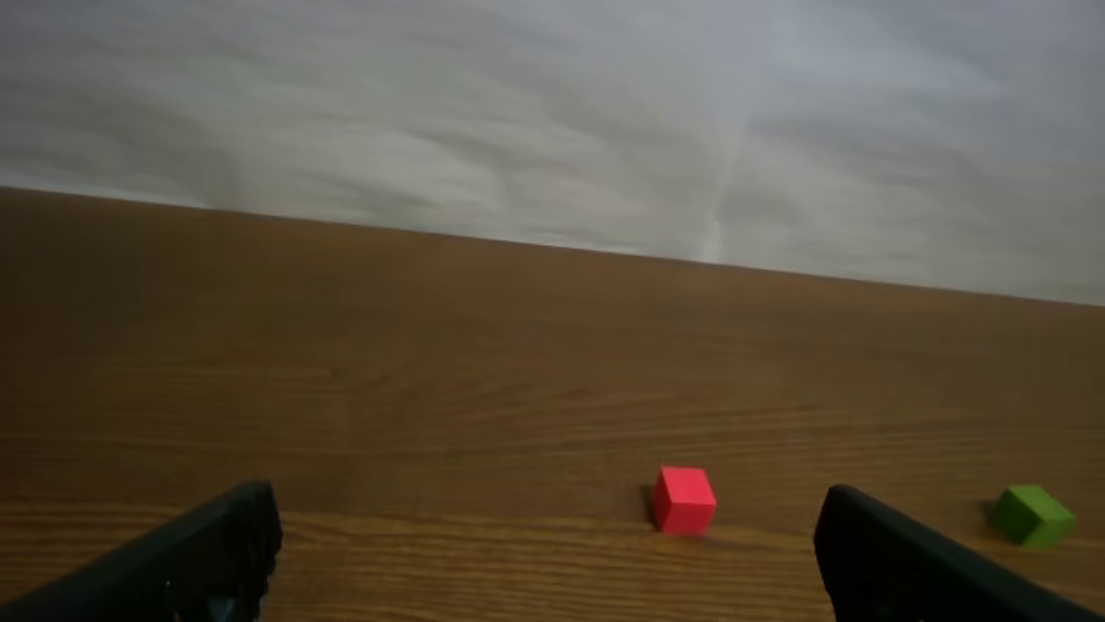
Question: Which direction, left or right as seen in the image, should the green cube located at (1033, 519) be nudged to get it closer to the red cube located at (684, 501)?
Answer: left

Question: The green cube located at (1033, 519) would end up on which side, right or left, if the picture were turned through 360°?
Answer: right

